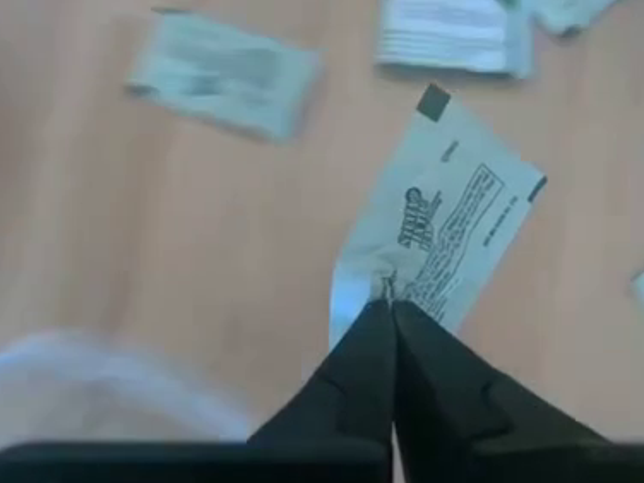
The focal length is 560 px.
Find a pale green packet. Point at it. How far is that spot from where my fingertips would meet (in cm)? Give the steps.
Where the fingertips would meet: at (381, 343), depth ~ 10.9 cm
Pale green packet: at (232, 77), depth ~ 19.7 cm
Forward = object depth - fingertip depth = 19.7 - 10.9 = 8.8 cm
Right of the fingertips ~ -4.4 cm
Down from the fingertips ~ -7.9 cm
Straight-line distance = sqrt(forward**2 + right**2 + down**2) = sqrt(8.8**2 + (-4.4)**2 + (-7.9)**2) = 12.6 cm
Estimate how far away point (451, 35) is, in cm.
19.6
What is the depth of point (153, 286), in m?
0.188
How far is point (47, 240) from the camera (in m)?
0.192
